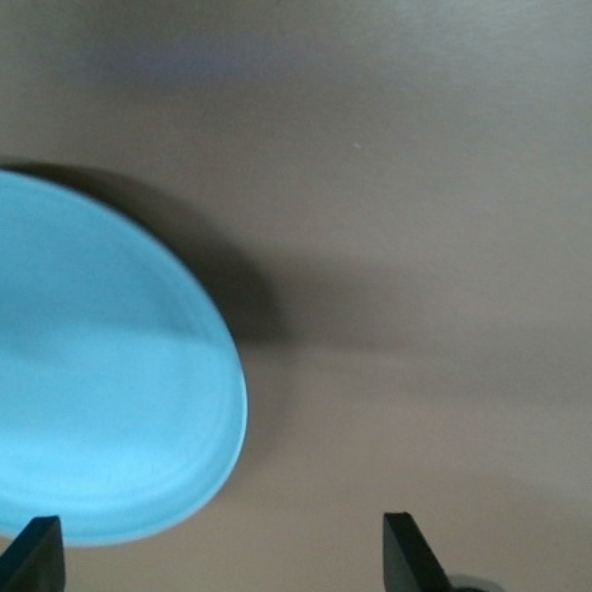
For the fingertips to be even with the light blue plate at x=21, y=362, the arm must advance 9.3 centimetres.
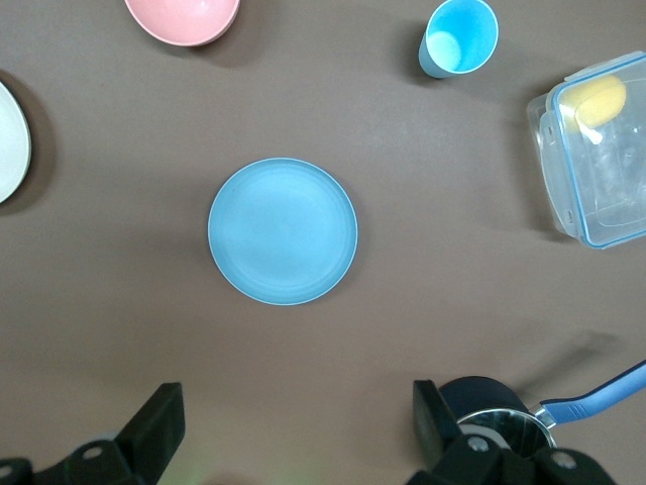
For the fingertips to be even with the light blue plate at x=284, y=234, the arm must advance 38.3 centimetres.
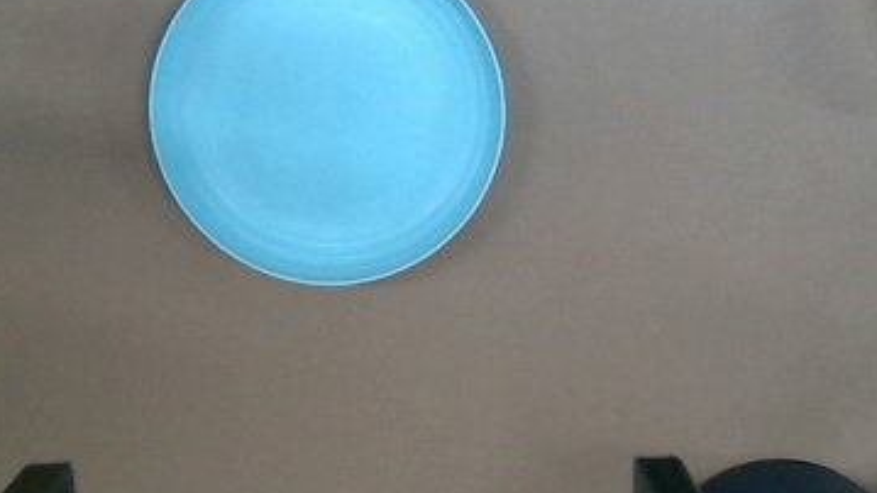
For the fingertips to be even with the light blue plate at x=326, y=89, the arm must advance 39.0 centimetres.
